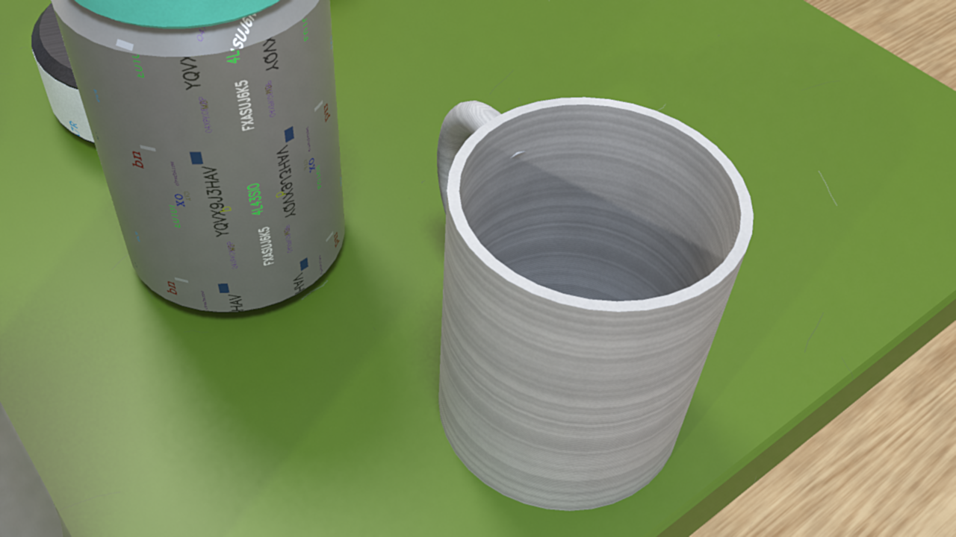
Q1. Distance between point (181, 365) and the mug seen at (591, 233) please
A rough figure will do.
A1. Roughly 14 cm.

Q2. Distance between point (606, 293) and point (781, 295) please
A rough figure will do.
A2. Roughly 7 cm.

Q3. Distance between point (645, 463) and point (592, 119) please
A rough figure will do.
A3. Roughly 10 cm.

